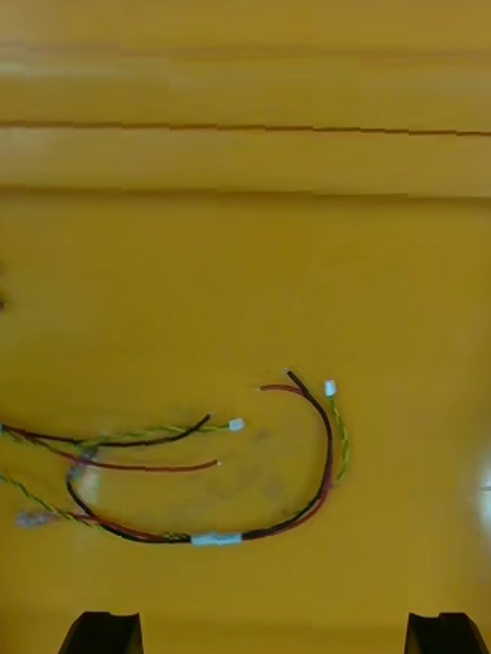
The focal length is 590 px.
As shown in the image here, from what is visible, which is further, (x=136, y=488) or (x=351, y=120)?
(x=136, y=488)

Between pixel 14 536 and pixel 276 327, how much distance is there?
0.170m

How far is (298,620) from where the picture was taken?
296 mm

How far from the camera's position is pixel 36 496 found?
0.277 m

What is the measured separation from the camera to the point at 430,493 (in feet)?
0.853

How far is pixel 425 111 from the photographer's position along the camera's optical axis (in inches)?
5.55

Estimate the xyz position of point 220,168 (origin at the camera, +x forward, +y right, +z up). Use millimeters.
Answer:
(151, -6, 40)

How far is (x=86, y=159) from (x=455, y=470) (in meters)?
0.198

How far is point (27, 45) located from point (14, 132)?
0.069 meters

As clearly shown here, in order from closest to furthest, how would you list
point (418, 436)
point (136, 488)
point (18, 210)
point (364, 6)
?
point (364, 6), point (18, 210), point (418, 436), point (136, 488)

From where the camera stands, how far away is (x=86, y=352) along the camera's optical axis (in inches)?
9.65

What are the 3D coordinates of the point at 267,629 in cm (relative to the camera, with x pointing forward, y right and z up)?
(30.0, 1.1, -15.6)

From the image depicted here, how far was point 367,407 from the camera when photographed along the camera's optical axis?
0.805ft

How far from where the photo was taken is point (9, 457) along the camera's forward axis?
26.9 centimetres

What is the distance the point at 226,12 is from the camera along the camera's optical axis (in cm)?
19.3

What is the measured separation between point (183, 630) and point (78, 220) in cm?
21.6

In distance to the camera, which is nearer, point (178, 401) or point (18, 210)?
point (18, 210)

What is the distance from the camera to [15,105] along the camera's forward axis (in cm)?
15.0

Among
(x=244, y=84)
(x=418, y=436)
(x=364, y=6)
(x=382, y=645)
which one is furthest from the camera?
(x=382, y=645)

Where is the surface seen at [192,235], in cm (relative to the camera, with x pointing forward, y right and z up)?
(22.3, -2.0, 3.4)

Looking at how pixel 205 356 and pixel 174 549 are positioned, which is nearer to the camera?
pixel 205 356

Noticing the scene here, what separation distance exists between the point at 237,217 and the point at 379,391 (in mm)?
92

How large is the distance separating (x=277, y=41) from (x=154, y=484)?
7.41 inches
